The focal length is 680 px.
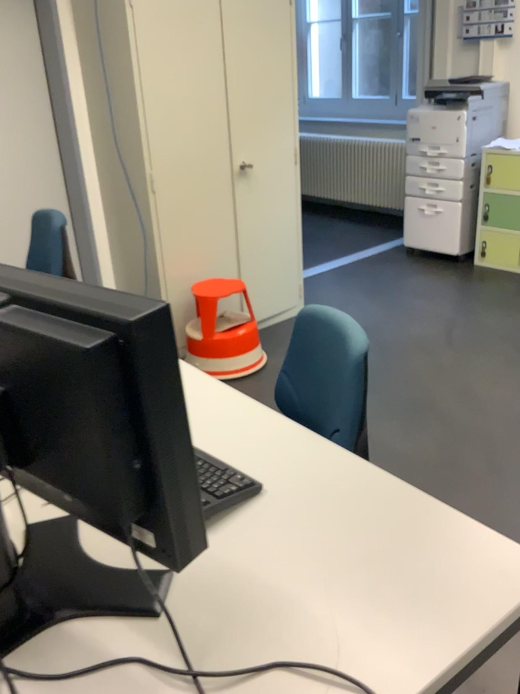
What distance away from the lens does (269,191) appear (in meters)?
3.78

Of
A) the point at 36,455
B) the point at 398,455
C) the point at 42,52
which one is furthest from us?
the point at 42,52

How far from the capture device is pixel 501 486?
244 centimetres

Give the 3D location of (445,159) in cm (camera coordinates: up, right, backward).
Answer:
(130, 129, -469)

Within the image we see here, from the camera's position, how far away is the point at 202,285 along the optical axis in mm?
3396

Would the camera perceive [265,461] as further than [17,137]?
No

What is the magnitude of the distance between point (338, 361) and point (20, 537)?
31.7 inches

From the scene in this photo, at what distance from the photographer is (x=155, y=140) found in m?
3.24

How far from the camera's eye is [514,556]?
1092mm

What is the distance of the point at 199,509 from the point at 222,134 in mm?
2835

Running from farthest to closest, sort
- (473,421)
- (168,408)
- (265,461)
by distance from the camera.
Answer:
(473,421), (265,461), (168,408)

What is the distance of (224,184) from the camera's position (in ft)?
11.6

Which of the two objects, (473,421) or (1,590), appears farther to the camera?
(473,421)

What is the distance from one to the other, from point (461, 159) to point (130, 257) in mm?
2436

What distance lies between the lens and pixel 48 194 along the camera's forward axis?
12.1 ft

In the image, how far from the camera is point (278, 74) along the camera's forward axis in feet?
11.8

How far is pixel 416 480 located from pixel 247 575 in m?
1.55

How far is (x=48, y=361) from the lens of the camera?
79cm

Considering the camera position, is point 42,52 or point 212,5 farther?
point 42,52

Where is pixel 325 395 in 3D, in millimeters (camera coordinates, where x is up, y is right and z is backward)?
(-124, 167, -1723)

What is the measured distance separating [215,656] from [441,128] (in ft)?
14.6

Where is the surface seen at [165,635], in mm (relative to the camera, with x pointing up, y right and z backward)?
(-415, -137, -978)

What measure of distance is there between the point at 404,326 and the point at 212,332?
115cm
